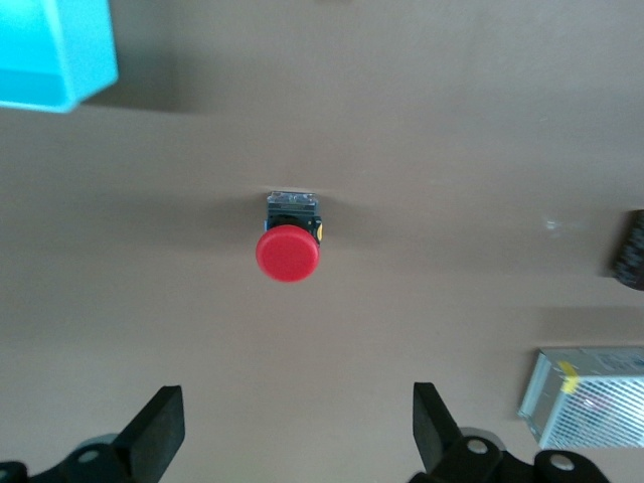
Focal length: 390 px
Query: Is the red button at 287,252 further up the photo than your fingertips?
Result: Yes.
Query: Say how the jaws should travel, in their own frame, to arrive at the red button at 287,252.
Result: Left: 1.3cm, up: 5.1cm, forward: 8.3cm.
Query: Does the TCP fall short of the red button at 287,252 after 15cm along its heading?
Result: No.
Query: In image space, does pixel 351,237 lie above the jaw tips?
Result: Yes.
